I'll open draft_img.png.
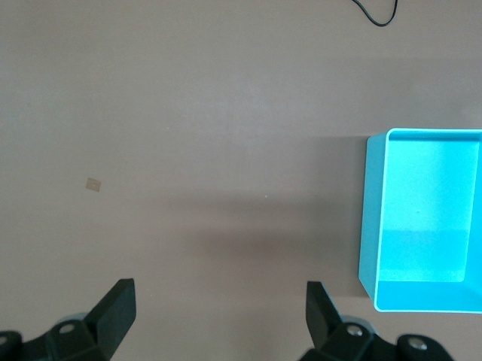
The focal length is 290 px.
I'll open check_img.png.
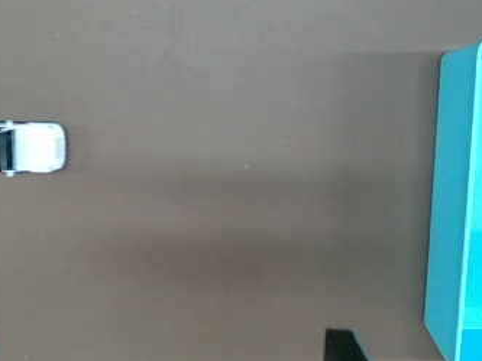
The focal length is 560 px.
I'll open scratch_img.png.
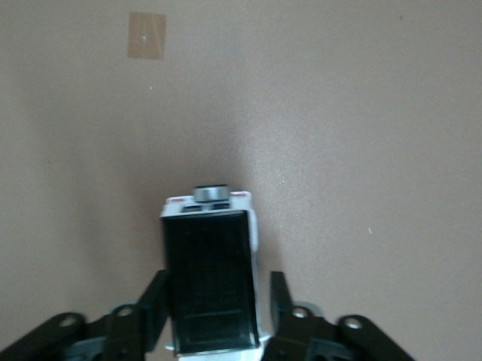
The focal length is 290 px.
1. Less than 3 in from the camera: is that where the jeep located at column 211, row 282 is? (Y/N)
N
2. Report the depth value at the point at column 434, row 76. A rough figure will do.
Somewhere near 8 in.
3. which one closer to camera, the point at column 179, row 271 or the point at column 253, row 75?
The point at column 179, row 271, I think.
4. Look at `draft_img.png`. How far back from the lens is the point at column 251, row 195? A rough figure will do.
Its depth is about 23 in.
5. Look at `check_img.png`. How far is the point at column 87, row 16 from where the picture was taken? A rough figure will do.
About 22 in.
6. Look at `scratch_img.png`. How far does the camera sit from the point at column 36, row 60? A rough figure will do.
Around 7 in.
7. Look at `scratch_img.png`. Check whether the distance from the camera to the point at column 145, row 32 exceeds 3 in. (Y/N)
Y
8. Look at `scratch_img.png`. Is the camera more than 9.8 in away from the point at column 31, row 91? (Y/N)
N
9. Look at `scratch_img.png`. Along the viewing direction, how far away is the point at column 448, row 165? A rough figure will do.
Estimated at 8 in.
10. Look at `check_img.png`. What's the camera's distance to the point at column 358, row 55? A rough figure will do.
I'd estimate 23 in.
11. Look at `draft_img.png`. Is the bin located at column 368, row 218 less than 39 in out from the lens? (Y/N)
Y
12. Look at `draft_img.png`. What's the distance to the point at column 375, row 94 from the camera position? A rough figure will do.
It's about 22 in away.
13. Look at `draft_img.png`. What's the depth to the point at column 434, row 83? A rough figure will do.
The depth is 22 in.
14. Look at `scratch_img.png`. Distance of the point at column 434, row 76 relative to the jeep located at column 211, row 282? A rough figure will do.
Around 8 in, point to point.
